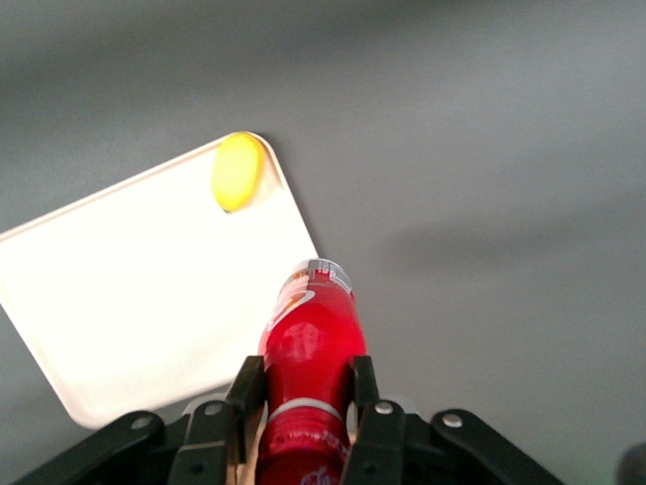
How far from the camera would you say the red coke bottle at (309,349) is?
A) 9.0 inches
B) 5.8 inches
B
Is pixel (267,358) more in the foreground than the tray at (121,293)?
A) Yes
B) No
A
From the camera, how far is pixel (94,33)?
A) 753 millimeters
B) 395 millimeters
B
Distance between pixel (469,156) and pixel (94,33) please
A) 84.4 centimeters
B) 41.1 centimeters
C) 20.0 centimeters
B
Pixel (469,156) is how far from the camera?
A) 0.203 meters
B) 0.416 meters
B
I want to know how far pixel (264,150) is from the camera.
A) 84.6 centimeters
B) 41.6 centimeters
B
